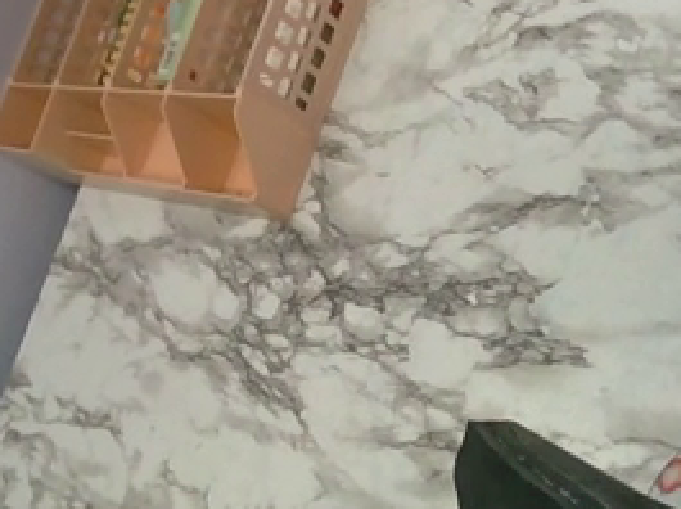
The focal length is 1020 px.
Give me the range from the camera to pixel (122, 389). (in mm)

826 millimeters.

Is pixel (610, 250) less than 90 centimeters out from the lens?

Yep.

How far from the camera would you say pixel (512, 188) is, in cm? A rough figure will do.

67 centimeters.

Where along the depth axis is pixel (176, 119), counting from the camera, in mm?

770 millimeters.

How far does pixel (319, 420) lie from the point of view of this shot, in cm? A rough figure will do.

69 centimeters.

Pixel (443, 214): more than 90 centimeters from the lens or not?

Nope.

